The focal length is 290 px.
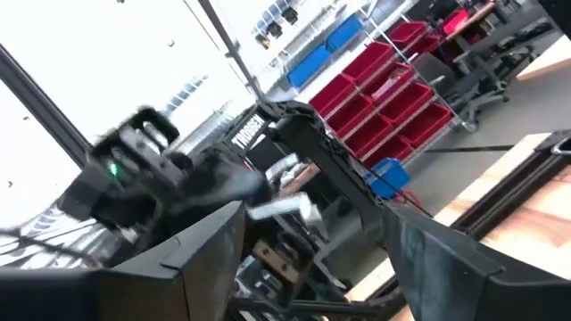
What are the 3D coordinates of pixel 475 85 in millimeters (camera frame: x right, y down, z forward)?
(2205, -907, 3364)

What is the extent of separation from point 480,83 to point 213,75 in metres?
3.263

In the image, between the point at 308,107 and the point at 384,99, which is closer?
the point at 308,107

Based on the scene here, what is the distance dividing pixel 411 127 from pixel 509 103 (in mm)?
968

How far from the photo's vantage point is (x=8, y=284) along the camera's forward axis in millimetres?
35

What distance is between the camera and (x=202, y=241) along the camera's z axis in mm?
71

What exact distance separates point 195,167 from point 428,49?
3.970 metres

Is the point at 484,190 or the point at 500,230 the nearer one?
the point at 500,230

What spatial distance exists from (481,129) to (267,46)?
281.4 centimetres

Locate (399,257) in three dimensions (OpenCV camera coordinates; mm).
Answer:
(36, 30, 92)

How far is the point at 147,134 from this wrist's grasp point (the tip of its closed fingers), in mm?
162

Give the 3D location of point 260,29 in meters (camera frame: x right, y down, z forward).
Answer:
(-0.368, -1.837, 3.991)

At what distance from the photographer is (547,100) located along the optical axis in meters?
2.455

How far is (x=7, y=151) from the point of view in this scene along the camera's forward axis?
8.360 feet

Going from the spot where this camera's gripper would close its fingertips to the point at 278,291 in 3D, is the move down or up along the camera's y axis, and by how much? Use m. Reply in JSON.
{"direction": "down", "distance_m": 0.083}

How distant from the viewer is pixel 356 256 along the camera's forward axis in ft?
8.813

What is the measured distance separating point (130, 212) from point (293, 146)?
0.343 m

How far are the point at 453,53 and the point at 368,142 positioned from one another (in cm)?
153.8

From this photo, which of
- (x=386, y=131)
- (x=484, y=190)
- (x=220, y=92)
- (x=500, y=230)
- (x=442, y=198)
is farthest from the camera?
(x=220, y=92)

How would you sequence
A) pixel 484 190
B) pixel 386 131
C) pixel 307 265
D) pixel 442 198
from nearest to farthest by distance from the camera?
pixel 307 265
pixel 484 190
pixel 442 198
pixel 386 131

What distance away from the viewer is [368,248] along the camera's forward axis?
263.2 cm

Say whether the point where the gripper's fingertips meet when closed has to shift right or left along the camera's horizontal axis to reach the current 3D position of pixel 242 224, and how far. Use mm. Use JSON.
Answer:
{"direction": "left", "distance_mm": 26}

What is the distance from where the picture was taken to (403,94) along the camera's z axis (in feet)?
11.327

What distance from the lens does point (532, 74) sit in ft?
3.768

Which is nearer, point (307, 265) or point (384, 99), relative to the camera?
point (307, 265)

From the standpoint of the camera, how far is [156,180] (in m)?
0.200

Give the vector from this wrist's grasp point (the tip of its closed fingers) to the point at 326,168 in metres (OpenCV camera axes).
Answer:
(0.060, -0.008, 0.421)
